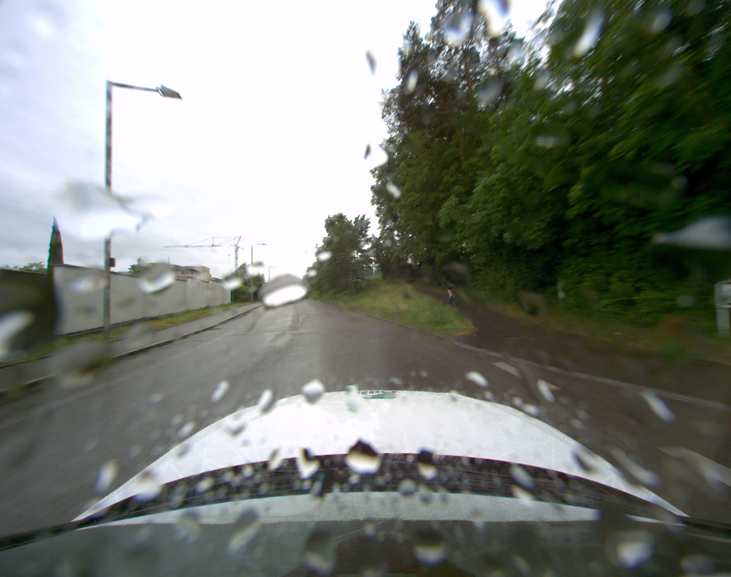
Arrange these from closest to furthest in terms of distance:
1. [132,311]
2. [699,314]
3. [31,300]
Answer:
[699,314] → [31,300] → [132,311]

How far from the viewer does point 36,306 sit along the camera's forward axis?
7.85 metres

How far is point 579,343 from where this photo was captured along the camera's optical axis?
6.05 meters

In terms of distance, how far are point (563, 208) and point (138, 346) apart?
12.8 metres

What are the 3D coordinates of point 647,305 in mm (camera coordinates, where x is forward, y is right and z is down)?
(6310, 6386, 427)

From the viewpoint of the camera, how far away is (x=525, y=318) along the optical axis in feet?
31.4

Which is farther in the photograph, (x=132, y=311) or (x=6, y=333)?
(x=132, y=311)

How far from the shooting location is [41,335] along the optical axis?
7.98 m

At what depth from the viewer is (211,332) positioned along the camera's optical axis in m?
10.7

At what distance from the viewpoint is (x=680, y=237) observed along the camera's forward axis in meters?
6.95

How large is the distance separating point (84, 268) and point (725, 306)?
1692cm

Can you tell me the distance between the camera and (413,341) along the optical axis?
7334 millimetres

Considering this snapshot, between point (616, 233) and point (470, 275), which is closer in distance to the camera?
point (616, 233)

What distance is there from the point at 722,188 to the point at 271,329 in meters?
12.3

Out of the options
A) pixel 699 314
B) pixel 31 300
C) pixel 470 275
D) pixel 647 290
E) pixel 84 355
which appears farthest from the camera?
pixel 470 275

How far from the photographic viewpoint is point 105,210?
858 centimetres

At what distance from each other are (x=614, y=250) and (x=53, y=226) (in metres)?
39.8

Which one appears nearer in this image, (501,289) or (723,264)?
(723,264)

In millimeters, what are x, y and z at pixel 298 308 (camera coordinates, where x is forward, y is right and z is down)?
(22150, -5811, 1753)

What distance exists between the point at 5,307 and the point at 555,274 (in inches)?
648

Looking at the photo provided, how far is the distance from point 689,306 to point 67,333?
1620cm

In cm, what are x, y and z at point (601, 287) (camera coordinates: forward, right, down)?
(778, 657, 2)

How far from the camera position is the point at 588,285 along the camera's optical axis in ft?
26.3
